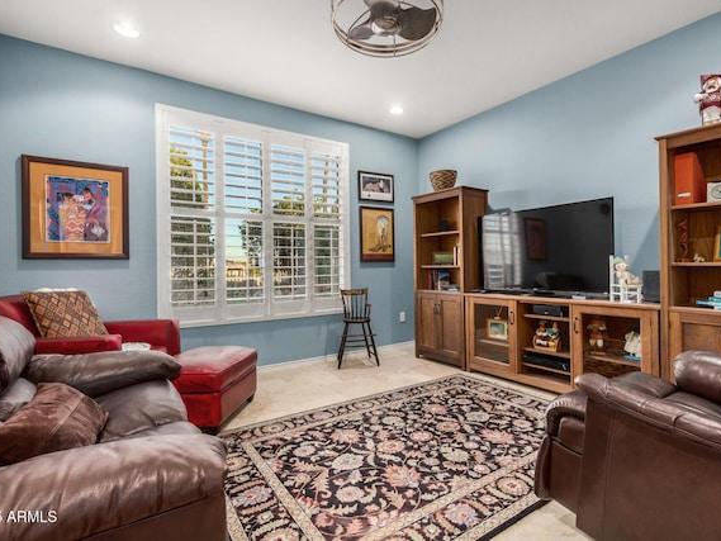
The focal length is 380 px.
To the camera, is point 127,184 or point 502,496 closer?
point 502,496

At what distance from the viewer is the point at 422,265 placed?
15.1 ft

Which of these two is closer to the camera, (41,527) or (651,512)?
(41,527)

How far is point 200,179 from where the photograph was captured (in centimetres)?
365

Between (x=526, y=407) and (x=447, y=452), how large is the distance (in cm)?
100

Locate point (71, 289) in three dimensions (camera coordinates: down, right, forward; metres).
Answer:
(0.15, -2.22, 2.97)

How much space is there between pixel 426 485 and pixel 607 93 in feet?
11.4

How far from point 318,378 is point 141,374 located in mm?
2058

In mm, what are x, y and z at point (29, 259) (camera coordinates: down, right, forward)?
(-89, -2564, 3001)

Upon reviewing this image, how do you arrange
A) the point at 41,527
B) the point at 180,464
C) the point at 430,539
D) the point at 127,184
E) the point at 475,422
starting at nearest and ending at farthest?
the point at 41,527 → the point at 180,464 → the point at 430,539 → the point at 475,422 → the point at 127,184

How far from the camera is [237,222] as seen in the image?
12.6 feet

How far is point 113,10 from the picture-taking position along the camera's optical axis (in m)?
2.62

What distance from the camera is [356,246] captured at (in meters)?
4.64

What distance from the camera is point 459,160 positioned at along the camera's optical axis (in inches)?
182

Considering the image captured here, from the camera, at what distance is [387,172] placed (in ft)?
16.1

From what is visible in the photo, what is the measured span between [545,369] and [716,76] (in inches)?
95.5

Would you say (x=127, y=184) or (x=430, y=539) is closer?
(x=430, y=539)

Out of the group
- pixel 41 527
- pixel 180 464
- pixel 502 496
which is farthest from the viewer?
pixel 502 496

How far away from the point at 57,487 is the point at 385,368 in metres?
3.45

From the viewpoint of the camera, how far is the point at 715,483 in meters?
1.04

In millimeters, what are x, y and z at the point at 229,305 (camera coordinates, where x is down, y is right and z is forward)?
(352, -1295, 3781)

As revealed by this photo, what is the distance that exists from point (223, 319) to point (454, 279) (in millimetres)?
2593

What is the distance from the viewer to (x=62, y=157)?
3110 mm
